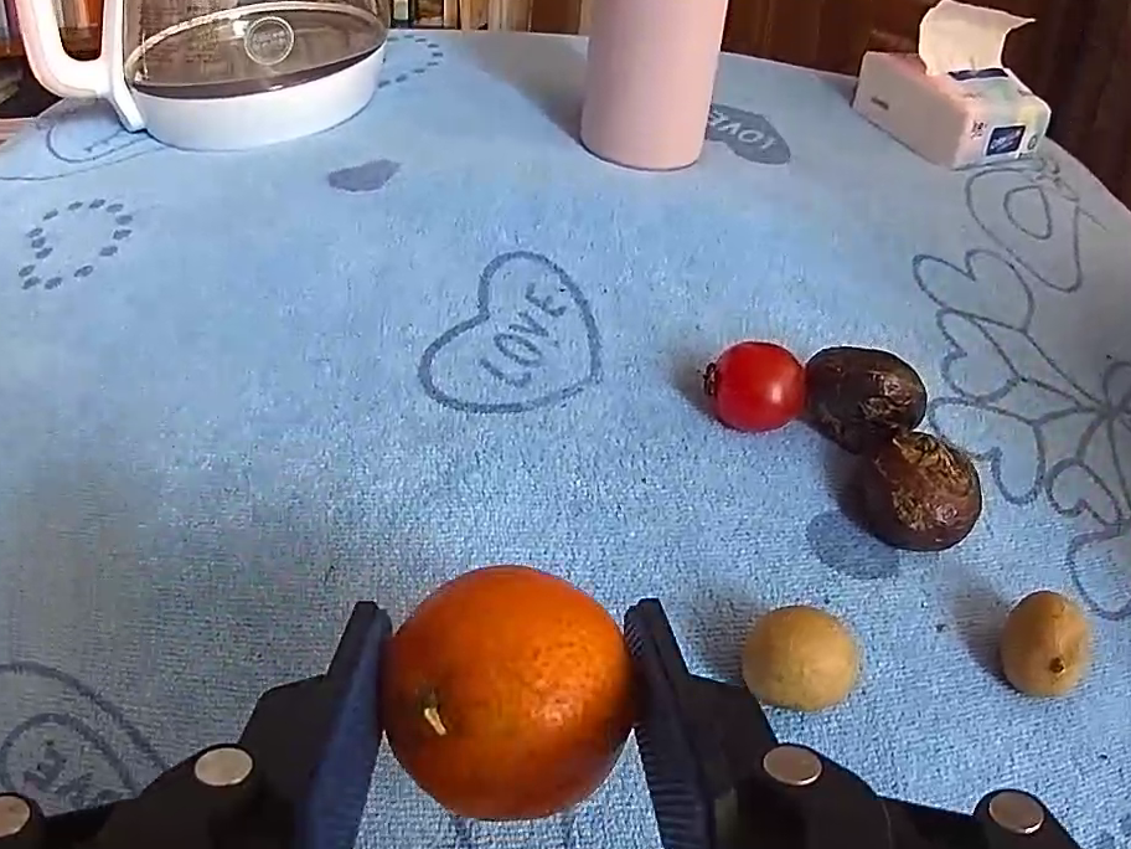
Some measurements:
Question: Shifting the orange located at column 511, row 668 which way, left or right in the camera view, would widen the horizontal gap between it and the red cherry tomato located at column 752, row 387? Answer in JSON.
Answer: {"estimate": "left"}

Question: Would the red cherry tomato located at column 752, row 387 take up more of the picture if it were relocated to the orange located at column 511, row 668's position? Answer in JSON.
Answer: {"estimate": "yes"}

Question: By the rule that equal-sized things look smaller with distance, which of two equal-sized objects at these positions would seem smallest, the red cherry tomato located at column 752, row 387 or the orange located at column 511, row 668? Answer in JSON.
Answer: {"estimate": "the red cherry tomato"}

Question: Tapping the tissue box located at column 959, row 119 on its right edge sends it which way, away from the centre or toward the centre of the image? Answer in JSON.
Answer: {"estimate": "toward the centre"}

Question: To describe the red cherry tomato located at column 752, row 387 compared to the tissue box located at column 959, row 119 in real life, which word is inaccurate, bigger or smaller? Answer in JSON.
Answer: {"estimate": "bigger"}

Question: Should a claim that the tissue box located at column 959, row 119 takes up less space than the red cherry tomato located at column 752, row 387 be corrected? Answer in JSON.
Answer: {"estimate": "yes"}

